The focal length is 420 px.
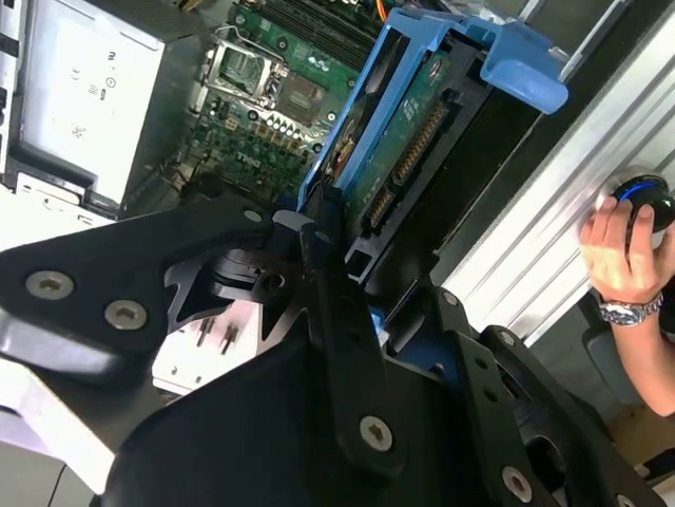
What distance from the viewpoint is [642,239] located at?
434mm

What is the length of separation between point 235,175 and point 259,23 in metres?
0.155

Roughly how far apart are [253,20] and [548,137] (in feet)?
0.909

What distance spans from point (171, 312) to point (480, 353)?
7.1 centimetres

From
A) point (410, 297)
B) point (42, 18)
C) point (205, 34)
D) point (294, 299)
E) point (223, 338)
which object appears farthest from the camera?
point (223, 338)

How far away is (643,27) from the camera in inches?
9.56

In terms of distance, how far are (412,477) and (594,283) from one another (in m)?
0.571

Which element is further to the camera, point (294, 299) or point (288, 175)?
point (288, 175)

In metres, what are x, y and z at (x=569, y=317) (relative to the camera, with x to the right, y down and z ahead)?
(0.938, 0.264, 1.669)

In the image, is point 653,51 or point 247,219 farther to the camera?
point 653,51

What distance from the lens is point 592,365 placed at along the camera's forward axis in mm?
1824

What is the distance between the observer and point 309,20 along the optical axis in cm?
37.6

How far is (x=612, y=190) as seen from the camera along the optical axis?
0.471 metres

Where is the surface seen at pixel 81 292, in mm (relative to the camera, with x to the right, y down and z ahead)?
(-41, 7, 67)

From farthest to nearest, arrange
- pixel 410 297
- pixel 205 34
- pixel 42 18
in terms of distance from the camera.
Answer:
pixel 205 34
pixel 42 18
pixel 410 297

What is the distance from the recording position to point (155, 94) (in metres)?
0.292

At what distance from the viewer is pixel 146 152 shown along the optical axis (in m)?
0.331

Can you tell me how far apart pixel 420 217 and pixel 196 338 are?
0.563m

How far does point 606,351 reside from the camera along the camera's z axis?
666 mm

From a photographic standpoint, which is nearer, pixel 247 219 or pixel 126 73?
pixel 247 219

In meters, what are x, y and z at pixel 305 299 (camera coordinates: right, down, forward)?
(-0.007, 0.011, 0.095)

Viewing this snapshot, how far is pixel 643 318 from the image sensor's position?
0.532m

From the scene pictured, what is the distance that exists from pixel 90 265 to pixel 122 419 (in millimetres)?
27
